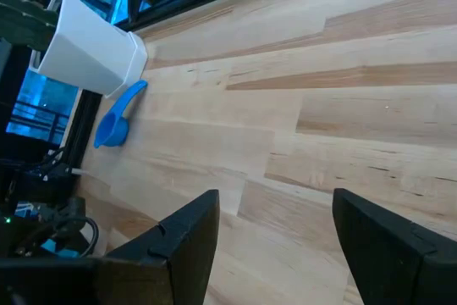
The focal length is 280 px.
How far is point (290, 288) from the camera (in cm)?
22.2
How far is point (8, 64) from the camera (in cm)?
80.1
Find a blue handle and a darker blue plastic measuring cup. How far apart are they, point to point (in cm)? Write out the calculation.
Blue handle: pixel (118, 107), depth ≈ 46.4 cm
Darker blue plastic measuring cup: pixel (113, 127), depth ≈ 45.5 cm
Offset across the image ≈ 3.6 cm
Depth offset = 46.4 - 45.5 = 0.9 cm
Total distance = sqrt(offset across the image^2 + depth offset^2) = sqrt(3.6^2 + 0.9^2) = 3.7 cm
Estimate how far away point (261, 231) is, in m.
0.253
